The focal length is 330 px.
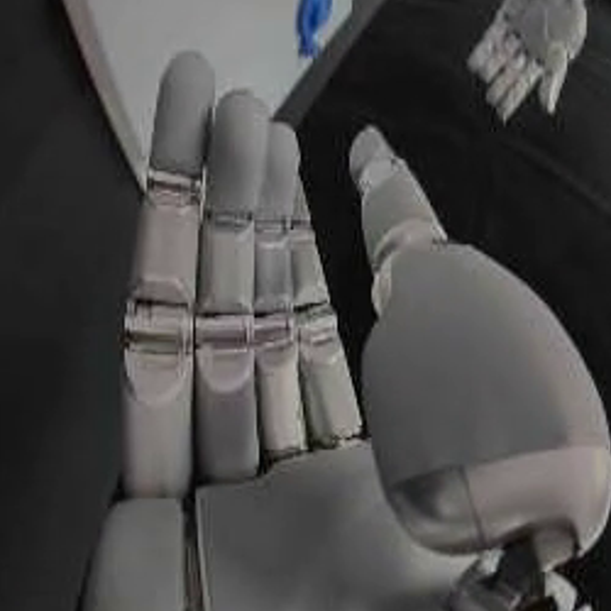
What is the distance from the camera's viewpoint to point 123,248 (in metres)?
0.218

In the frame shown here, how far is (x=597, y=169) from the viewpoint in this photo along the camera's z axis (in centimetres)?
90.6

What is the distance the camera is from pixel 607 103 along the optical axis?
1.028m

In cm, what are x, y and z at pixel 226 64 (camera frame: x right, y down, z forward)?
(-6.9, -15.1, 23.2)

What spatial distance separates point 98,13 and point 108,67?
24mm

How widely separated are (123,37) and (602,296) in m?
1.245

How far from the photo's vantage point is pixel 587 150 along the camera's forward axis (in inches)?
36.29

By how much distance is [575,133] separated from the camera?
933 mm

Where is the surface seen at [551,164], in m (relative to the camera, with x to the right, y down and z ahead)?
(0.836, -0.374, 0.870)

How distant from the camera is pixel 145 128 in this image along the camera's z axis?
182 millimetres

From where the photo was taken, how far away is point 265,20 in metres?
0.252

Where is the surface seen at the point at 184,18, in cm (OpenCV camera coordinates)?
(-8.0, -13.6, 16.5)

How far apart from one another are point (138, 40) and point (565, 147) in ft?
4.408

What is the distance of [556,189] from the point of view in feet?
2.790

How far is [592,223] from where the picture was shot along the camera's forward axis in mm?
842
